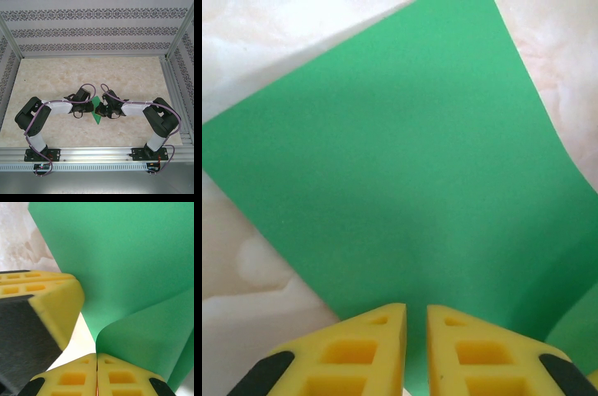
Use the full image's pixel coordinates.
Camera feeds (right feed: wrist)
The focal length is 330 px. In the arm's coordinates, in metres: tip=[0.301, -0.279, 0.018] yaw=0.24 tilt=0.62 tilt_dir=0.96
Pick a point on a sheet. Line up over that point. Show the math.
Sheet: pixel (404, 181)
Spot straight below the gripper: (413, 315)
Offset right in the picture ≈ -0.004 m
Offset up in the picture ≈ 0.040 m
Picture right, in the arm's axes = (cos(yaw), sin(yaw)) = (cos(0.24), sin(0.24)) = (0.971, 0.238)
Picture up, in the arm's axes = (-sin(yaw), cos(yaw)) = (-0.238, 0.971)
Move = offset right * picture right + offset up * picture up = -0.004 * (0.971, 0.238) + 0.040 * (-0.238, 0.971) = (-0.013, 0.038) m
Goal = tip + move = (0.301, -0.279) + (-0.013, 0.038) = (0.288, -0.241) m
Distance to move = sqrt((-0.013)^2 + 0.038^2) = 0.040 m
Lined up before moving (within 0.02 m)? 0.040 >= 0.02, so no
